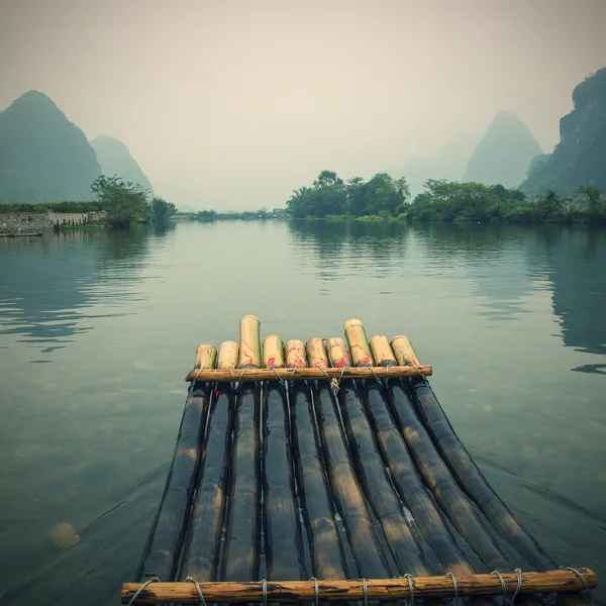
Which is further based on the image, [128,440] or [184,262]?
[184,262]

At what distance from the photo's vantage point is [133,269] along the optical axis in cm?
3322

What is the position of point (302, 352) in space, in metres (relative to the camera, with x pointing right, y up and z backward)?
(-0.01, -0.79, -7.88)

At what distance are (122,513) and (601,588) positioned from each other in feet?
18.7

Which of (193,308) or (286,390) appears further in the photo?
(193,308)

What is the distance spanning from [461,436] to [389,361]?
7.32 ft

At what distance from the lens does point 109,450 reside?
8.34m

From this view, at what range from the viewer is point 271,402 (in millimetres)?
6871

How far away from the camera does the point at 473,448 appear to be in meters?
8.21

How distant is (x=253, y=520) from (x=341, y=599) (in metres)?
1.26

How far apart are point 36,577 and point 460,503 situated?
470cm

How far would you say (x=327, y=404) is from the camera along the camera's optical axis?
690 centimetres

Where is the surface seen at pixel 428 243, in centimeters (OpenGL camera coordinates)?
(1363, 640, -5394)

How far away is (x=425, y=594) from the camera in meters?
4.07

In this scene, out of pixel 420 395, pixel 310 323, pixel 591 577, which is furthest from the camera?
pixel 310 323

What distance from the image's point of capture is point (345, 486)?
545 centimetres

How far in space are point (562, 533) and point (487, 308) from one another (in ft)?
46.7

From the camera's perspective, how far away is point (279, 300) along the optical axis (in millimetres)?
22000

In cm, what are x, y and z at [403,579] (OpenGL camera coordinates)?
(83, -227, -410)

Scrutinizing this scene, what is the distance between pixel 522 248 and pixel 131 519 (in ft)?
147

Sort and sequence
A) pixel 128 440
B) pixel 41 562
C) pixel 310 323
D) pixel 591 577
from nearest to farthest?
pixel 591 577
pixel 41 562
pixel 128 440
pixel 310 323

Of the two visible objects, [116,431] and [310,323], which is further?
[310,323]

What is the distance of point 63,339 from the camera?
49.5 ft
